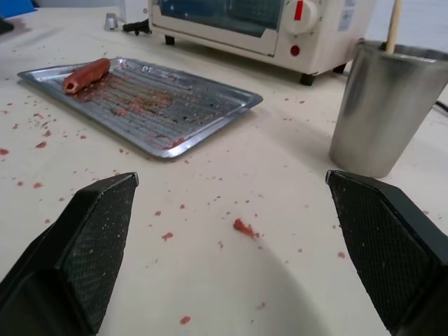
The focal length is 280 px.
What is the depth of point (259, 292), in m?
0.12
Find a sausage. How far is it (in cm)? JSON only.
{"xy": [86, 75], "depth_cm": 30.6}
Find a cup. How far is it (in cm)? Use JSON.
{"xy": [381, 109], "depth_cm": 18.0}
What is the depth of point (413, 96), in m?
0.17
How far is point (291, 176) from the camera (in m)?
0.20
